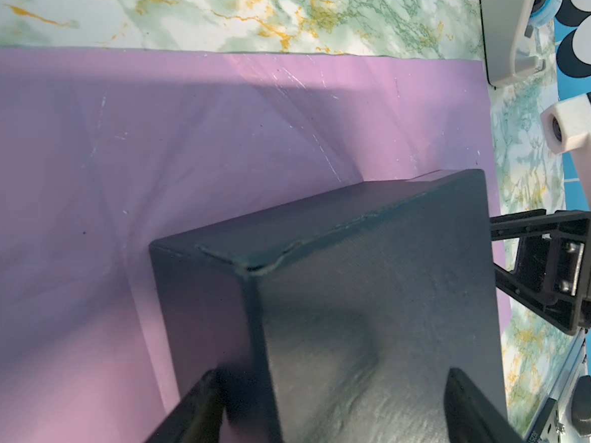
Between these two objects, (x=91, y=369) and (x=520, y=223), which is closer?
(x=91, y=369)

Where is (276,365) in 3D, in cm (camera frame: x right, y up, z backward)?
(-0.4, -3.1, -8.3)

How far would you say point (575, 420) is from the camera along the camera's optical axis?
513 millimetres

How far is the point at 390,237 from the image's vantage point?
0.11 m

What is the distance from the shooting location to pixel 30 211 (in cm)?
11.6

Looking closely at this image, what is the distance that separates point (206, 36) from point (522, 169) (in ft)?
1.35

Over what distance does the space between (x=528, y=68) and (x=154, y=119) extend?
1.154ft

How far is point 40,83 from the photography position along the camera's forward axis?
0.12 meters

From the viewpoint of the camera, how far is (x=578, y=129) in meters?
0.21

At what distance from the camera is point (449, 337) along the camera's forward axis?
0.14 meters

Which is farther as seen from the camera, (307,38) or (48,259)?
(307,38)

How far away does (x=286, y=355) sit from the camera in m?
0.09

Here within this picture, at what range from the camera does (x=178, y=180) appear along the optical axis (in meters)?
0.14

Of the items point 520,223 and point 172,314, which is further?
point 520,223

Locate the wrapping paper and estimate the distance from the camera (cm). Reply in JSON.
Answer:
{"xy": [38, 175], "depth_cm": 11.6}

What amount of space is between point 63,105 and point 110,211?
36mm

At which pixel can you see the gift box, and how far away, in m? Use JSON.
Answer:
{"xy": [350, 288], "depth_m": 0.100}

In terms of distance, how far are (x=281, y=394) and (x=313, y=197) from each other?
0.11 meters

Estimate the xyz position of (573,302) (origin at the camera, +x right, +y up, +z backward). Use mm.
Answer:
(168, -46, -192)
